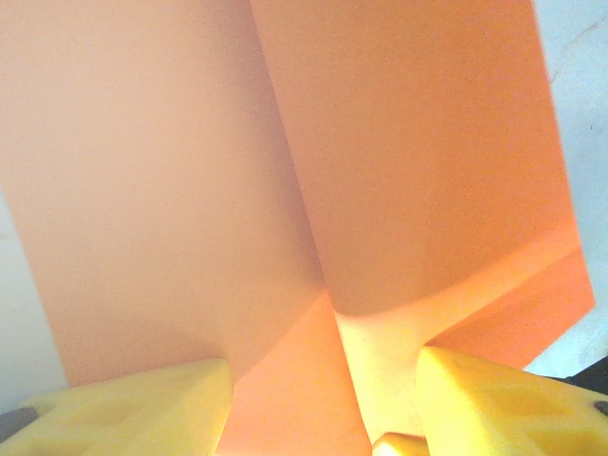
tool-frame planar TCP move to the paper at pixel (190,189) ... 2.4 centimeters left and 4.7 centimeters up
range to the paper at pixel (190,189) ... 7.4 centimeters
